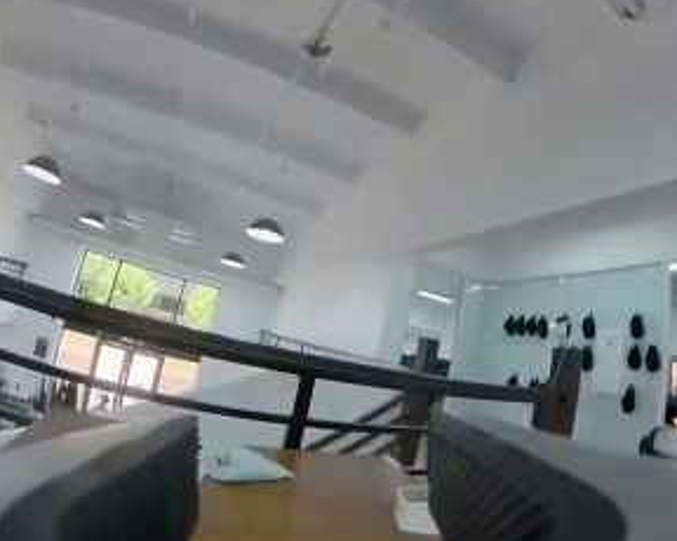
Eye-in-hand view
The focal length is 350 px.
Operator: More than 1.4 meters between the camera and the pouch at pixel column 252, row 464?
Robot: No
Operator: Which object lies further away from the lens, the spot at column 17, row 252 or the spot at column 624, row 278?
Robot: spot at column 17, row 252
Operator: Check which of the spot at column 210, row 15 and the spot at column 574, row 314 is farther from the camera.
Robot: spot at column 574, row 314
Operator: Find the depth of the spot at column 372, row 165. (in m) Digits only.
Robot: 5.00
